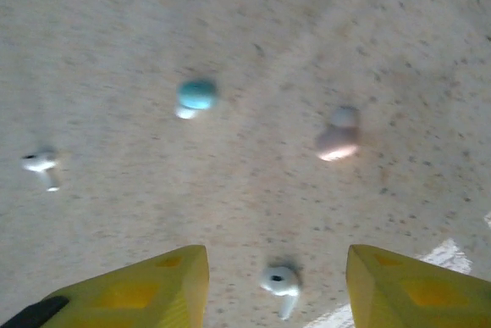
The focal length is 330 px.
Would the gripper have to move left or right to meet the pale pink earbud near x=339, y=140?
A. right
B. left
A. right
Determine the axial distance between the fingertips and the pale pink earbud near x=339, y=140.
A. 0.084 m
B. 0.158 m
A. 0.084 m
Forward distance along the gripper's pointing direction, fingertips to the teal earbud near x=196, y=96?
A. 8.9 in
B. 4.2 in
B. 4.2 in
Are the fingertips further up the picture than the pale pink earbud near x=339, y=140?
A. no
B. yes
A. no
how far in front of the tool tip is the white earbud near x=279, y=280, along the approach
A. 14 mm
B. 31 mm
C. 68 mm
C. 68 mm
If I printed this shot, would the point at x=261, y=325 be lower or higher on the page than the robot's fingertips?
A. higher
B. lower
B. lower
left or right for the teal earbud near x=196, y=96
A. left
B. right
A. left
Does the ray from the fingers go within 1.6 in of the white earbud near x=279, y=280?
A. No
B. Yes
A. No
